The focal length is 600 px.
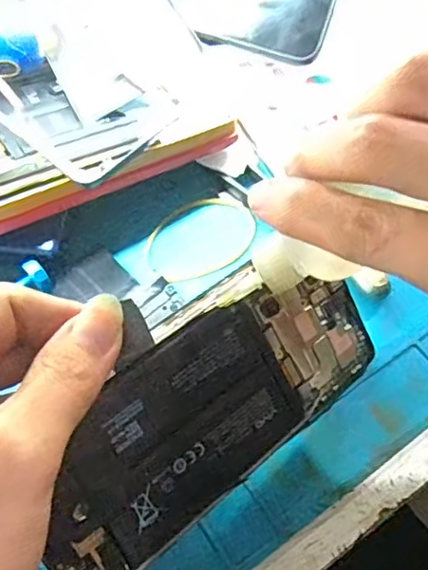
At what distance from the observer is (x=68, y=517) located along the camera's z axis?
0.202 m

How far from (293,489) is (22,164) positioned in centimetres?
19.2

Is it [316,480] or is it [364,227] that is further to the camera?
[316,480]

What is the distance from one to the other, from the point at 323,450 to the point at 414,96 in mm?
152

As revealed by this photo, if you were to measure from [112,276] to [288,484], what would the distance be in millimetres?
128

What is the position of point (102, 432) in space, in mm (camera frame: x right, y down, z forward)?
(-38, 51, 207)

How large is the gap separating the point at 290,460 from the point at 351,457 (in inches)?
1.03

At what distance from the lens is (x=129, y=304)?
0.216 meters

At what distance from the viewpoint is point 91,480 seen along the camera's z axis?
206 mm

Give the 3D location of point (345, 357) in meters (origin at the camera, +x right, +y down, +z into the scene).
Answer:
(0.058, 0.032, 0.264)

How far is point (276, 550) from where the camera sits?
0.238 m

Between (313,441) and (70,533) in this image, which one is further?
(313,441)

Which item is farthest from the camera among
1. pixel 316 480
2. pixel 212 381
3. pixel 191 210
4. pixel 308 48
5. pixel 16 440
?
pixel 308 48

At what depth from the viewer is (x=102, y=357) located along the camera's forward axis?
201 millimetres

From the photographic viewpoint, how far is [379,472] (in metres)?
0.253

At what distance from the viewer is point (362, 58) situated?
347mm

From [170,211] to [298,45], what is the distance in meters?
0.130

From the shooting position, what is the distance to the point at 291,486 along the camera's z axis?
25.0 centimetres

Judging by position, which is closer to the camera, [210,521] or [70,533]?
[70,533]

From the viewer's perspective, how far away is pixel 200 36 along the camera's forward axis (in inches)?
14.11

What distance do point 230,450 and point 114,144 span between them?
0.152 metres

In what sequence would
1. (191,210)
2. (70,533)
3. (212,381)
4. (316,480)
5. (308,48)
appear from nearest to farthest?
1. (70,533)
2. (212,381)
3. (316,480)
4. (191,210)
5. (308,48)

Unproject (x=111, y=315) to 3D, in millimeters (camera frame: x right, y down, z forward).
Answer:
(-35, 11, 208)
